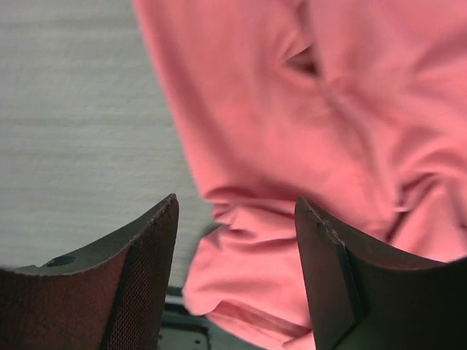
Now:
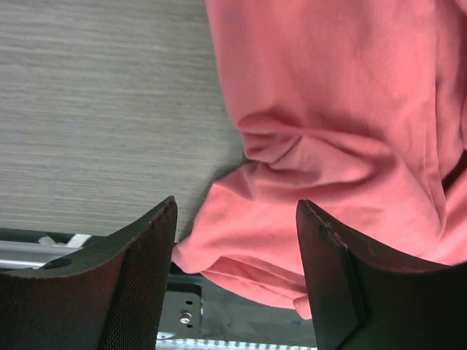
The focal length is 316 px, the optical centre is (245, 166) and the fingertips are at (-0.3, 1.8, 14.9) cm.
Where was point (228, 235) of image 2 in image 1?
[216, 280]
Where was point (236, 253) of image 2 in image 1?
[226, 297]
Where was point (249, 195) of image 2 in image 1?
[222, 249]
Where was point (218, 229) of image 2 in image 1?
[207, 276]
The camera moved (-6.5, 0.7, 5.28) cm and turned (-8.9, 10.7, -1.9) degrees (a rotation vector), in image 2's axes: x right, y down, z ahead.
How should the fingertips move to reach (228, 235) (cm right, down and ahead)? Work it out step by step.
Same point in image 1: (216, 280)
Lens distortion: small
With the camera's turn undone = (216, 280) rotated by (8.9, -10.7, 1.9) degrees = (154, 228)
Disparity in x = 154 − 228 = -74 px
Pixels from centre = 154 − 245 = -91 px
Depth = (focal length × move right − pixels from centre × move ahead) ÷ disparity = (316 × (-6.5) − (-91) × 5.28) ÷ (-74) = (-2054 − (-480.48)) ÷ (-74) = -1573.52 ÷ (-74) = 21.3 cm
Right of the camera = (x − centre x) × depth ÷ focal length = (228 − 245) × 21.3 ÷ 316 = -1.1 cm
Down from the camera = (y − centre y) × depth ÷ focal length = (235 − 166) × 21.3 ÷ 316 = 4.7 cm
Offset = (right, down, depth) − fingertips = (-1.1, 4.7, 21.3) − (-0.3, 1.8, 14.9) = (-0.8, 2.9, 6.4) cm
Between the fingers? no
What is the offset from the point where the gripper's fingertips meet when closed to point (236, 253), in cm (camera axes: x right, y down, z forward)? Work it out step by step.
Same point in image 1: (226, 297)
Lens distortion: small
With the camera's turn undone = (226, 297) rotated by (8.9, -10.7, 1.9) degrees = (164, 244)
Disparity in x = 164 − 236 = -72 px
Pixels from centre = 164 − 245 = -81 px
Depth = (focal length × move right − pixels from centre × move ahead) ÷ disparity = (316 × (-6.5) − (-81) × 5.28) ÷ (-72) = (-2054 − (-427.68)) ÷ (-72) = -1626.32 ÷ (-72) = 22.6 cm
Right of the camera = (x − centre x) × depth ÷ focal length = (236 − 245) × 22.6 ÷ 316 = -0.6 cm
Down from the camera = (y − centre y) × depth ÷ focal length = (253 − 166) × 22.6 ÷ 316 = 6.2 cm
Offset = (right, down, depth) − fingertips = (-0.6, 6.2, 22.6) − (-0.3, 1.8, 14.9) = (-0.3, 4.4, 7.7) cm
Between the fingers? no
